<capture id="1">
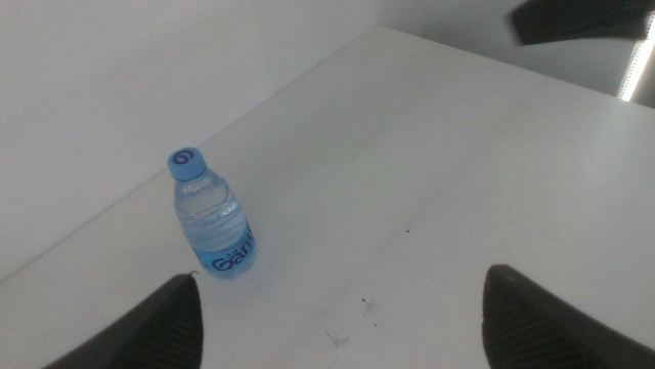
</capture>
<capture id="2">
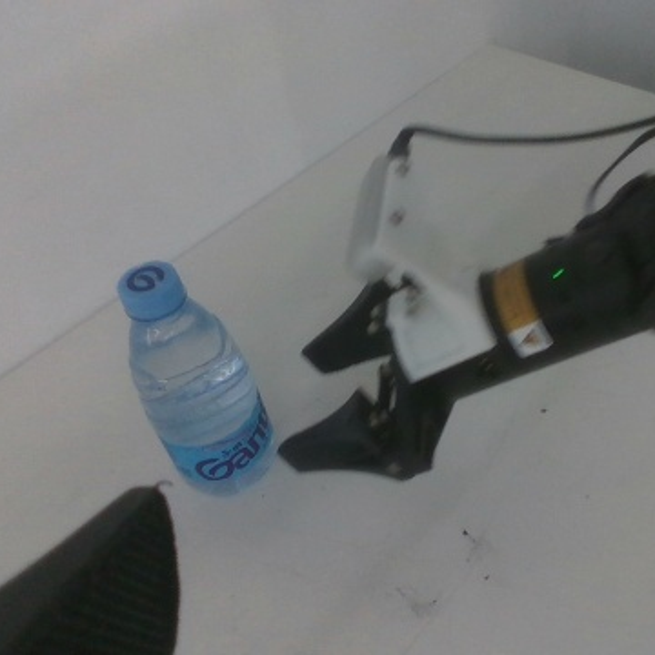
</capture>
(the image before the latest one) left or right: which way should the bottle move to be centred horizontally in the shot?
right
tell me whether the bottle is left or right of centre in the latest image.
left
